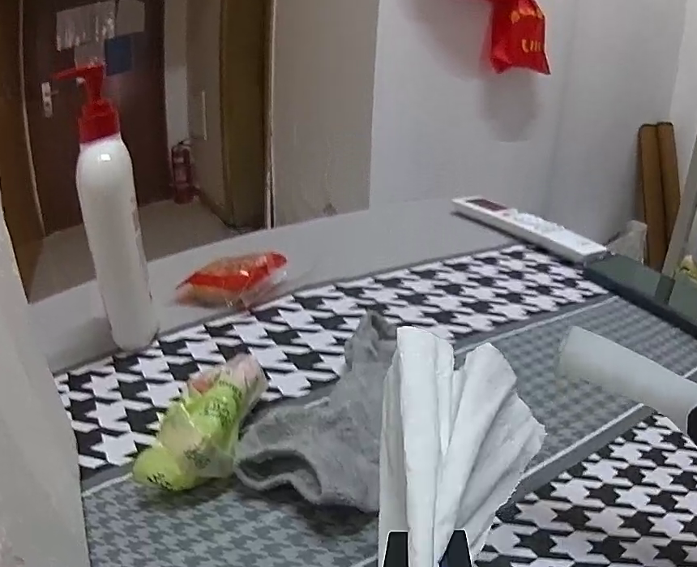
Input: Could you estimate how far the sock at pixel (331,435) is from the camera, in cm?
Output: 22.7 cm
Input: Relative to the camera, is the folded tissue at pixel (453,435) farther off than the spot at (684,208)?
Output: No
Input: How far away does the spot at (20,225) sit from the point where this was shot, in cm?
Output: 245.1 cm
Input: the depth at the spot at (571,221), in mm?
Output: 1936 mm
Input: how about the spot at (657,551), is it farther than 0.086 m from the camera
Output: Yes
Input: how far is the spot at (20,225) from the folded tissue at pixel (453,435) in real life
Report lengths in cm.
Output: 306.1 cm
